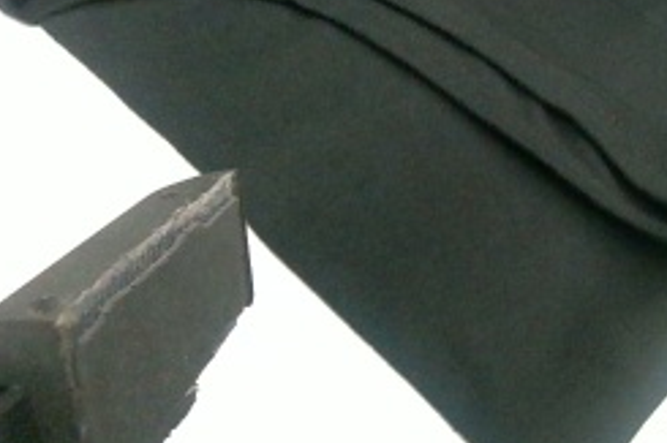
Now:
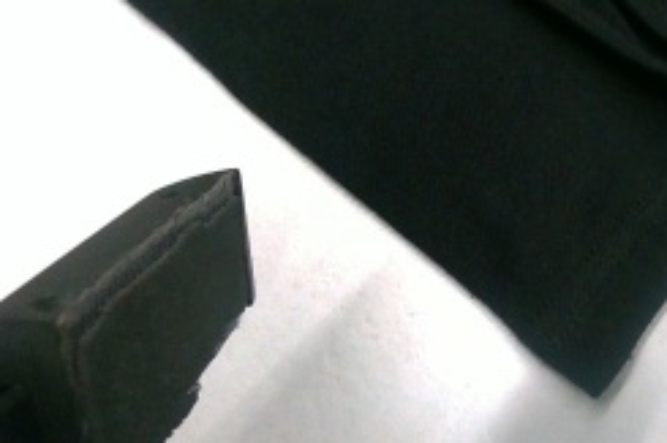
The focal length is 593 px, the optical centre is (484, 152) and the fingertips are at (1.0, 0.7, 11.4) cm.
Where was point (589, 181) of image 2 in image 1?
[565, 322]
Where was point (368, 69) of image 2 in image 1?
[374, 212]
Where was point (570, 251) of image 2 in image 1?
[544, 390]
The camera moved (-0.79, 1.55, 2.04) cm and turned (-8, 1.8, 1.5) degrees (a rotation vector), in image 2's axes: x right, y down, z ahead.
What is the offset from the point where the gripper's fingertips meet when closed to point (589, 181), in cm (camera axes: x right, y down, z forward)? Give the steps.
Same point in image 1: (565, 322)
Lens distortion: small
Without the rotation = (565, 322) rotated by (8, -1.8, -1.5) degrees = (547, 233)
Shift in y = 233 - 181 = 52 px
Pixels from centre = 233 - 152 = 81 px
Depth = (focal length · move down - pixels from centre · move ahead) / shift = (593 · 1.55 - 81 · 2.04) / 52 = (919.15 - 165.24) / 52 = 753.91 / 52 = 14.5 cm
Right of the camera = (x - centre x) · depth / focal length = (589 - 484) · 14.5 / 593 = 2.6 cm
Down from the camera = (y - centre y) · depth / focal length = (181 - 152) · 14.5 / 593 = 0.7 cm
From the fingertips = (right, down, depth) - fingertips = (2.6, 0.7, 14.5) - (1.0, 0.7, 11.4) = (1.6, 0.0, 3.1) cm
Would closing now pinch that exact spot? no
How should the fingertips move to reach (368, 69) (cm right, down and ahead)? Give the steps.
Same point in image 1: (374, 212)
Lens distortion: small
Without the rotation = (374, 212) rotated by (8, -1.8, -1.5) degrees = (356, 132)
Shift in y = 132 - 69 = 63 px
Pixels from centre = 132 - 152 = -20 px
Depth = (focal length · move down - pixels from centre · move ahead) / shift = (593 · 1.55 - (-20) · 2.04) / 63 = (919.15 - (-40.8)) / 63 = 959.95 / 63 = 15.2 cm
Right of the camera = (x - centre x) · depth / focal length = (368 - 484) · 15.2 / 593 = -3.0 cm
Down from the camera = (y - centre y) · depth / focal length = (69 - 152) · 15.2 / 593 = -2.1 cm
From the fingertips = (right, down, depth) - fingertips = (-3.0, -2.1, 15.2) - (1.0, 0.7, 11.4) = (-4.0, -2.8, 3.8) cm
Would closing now pinch that exact spot? no
